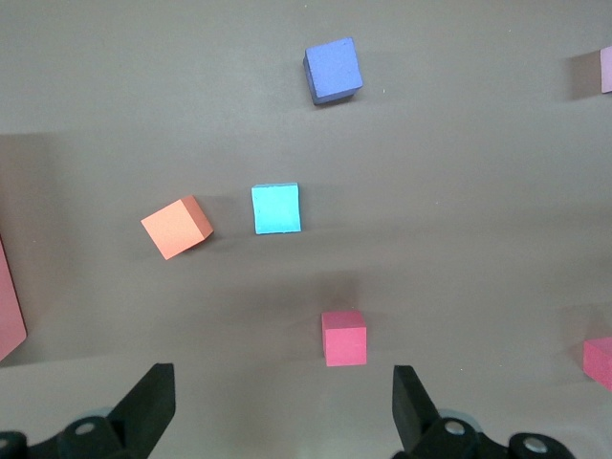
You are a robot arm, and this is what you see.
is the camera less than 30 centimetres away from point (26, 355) nope
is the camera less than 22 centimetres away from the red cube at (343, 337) nope
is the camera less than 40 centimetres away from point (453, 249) nope
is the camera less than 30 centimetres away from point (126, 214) nope
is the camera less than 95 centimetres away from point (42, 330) yep
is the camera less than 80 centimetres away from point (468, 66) yep
